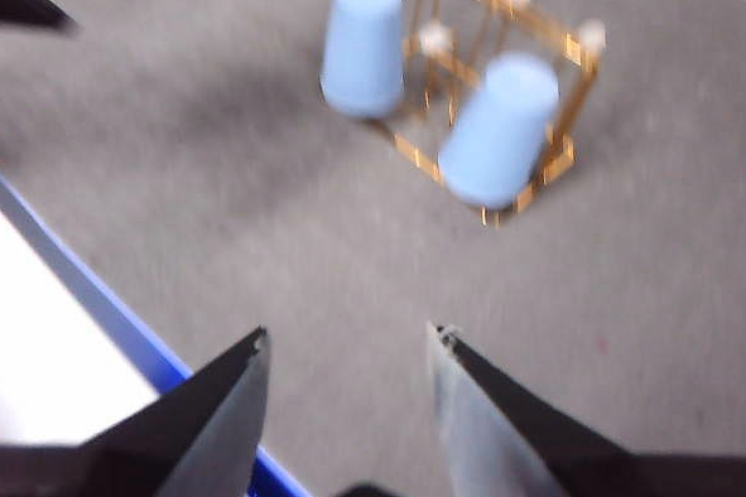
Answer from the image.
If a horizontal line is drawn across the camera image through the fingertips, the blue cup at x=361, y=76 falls above it.
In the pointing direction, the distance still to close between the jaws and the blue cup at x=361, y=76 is 41 centimetres.
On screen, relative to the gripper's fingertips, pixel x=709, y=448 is lower.
